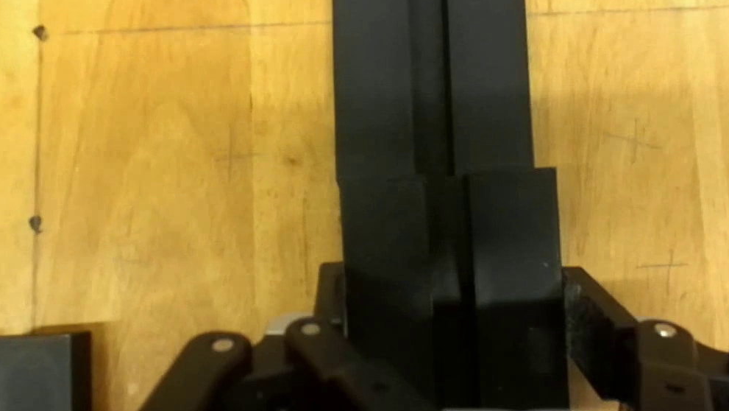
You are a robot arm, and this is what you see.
Which of the long black gripped bar at pixel (387, 259) and point (669, 297) is at the greater distance from the camera?
A) point (669, 297) B) the long black gripped bar at pixel (387, 259)
-> A
What distance separates the adjoining bar at pixel (374, 60) from the camera?
A) 346 mm B) 85 mm C) 172 mm
-> C
Does point (73, 172) or point (589, 308) sit farther from the camera?
A) point (73, 172) B) point (589, 308)
-> A
How far away from the viewer does point (699, 358) sit?
A) 223 mm B) 116 mm C) 60 mm
-> B
Could you tell me how far apart the long black gripped bar at pixel (387, 259) and the adjoining bar at pixel (374, 60) really are?
A) 269 mm B) 64 mm C) 131 mm D) 31 mm
-> B
